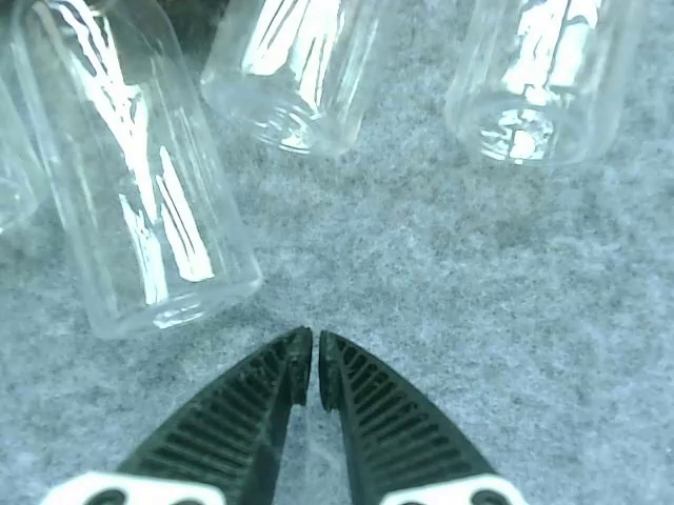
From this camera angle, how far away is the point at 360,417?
0.10 meters

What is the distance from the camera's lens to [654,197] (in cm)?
13.8

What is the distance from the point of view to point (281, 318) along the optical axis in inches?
5.42

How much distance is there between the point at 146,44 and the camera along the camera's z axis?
15.2cm

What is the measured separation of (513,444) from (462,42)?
11.9 cm

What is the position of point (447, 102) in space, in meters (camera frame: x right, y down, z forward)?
(0.030, -0.046, 0.145)

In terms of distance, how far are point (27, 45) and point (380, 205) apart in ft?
0.41

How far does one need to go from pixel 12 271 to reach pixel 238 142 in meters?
0.08

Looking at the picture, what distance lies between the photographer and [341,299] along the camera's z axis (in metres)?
0.14

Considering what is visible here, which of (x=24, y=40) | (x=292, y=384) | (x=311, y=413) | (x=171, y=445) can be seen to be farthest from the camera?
(x=24, y=40)

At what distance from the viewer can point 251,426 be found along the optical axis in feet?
0.30

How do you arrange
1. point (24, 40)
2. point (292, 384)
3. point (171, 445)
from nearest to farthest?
1. point (171, 445)
2. point (292, 384)
3. point (24, 40)

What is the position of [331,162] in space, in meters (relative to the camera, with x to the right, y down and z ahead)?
(-0.005, -0.028, 0.144)

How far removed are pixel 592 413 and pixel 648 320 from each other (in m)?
0.03

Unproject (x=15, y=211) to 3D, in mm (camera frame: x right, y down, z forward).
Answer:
(-102, -13, 145)

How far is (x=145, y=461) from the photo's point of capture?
0.08m

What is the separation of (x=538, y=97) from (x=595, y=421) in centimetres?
9.5

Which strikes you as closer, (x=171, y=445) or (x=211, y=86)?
(x=171, y=445)

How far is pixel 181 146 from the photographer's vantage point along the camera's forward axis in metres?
0.15

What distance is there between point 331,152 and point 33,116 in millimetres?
95

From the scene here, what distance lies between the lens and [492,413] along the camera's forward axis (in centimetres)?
13.1

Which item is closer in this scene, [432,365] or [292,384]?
[292,384]
